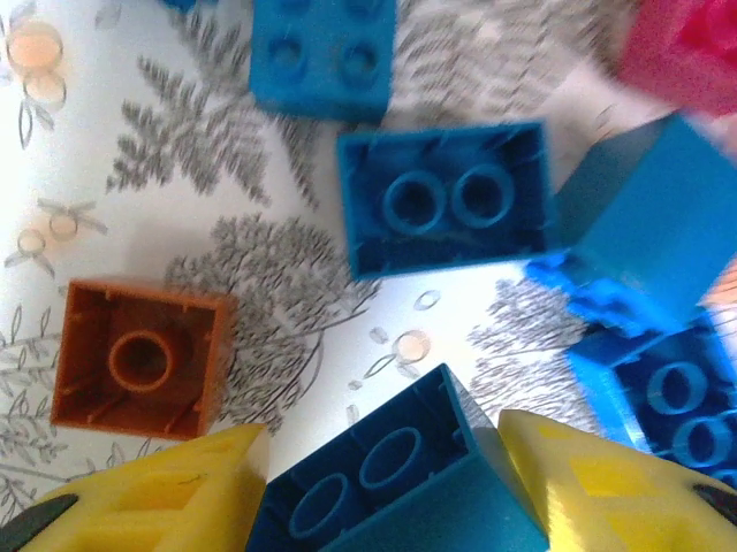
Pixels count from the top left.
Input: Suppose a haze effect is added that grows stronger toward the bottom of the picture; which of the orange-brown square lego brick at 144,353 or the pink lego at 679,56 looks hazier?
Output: The orange-brown square lego brick
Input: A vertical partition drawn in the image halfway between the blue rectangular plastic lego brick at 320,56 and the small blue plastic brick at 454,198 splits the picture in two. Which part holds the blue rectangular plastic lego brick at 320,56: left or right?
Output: Left
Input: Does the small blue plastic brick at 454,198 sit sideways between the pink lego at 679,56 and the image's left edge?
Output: Yes
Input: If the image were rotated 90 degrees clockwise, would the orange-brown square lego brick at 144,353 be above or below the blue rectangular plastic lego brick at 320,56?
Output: Above
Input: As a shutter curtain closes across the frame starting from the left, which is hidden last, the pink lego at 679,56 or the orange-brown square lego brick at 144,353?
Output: The pink lego
